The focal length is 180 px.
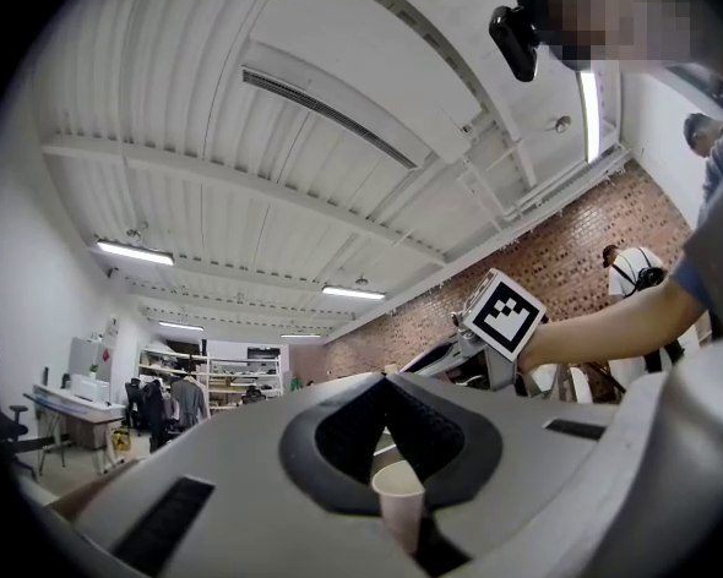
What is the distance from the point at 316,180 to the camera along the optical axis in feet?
5.216

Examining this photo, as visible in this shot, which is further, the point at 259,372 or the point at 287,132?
the point at 259,372

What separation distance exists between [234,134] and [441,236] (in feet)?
9.019

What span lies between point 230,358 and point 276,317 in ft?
5.224

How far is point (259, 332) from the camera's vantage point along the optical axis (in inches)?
157.50

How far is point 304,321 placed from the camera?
161.02 inches

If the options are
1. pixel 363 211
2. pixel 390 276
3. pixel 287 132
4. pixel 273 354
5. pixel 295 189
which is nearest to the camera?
pixel 287 132

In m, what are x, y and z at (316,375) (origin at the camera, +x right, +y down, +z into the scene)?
(-1.030, 1.976, 3.971)

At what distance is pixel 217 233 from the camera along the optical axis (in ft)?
6.293

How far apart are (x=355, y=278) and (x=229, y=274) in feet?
6.861

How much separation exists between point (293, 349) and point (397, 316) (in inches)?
112.07

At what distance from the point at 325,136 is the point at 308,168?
335mm

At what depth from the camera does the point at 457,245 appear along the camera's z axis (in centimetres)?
283.0

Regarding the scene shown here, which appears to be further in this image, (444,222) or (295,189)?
(444,222)

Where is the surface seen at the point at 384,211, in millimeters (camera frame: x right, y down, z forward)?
(256, -896, 2012)

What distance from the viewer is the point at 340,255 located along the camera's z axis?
2.672 metres

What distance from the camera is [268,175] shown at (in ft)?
4.774

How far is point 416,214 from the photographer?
84.64 inches

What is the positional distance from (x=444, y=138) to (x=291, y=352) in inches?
200.63

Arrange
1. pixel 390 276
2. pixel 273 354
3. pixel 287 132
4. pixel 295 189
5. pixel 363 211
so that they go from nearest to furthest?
pixel 287 132 < pixel 295 189 < pixel 363 211 < pixel 390 276 < pixel 273 354

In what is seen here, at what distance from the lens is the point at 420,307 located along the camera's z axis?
10.834 feet

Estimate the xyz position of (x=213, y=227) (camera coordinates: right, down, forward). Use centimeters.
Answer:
(-176.5, -72.5, 182.3)

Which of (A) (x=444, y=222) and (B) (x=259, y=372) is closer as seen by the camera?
(A) (x=444, y=222)
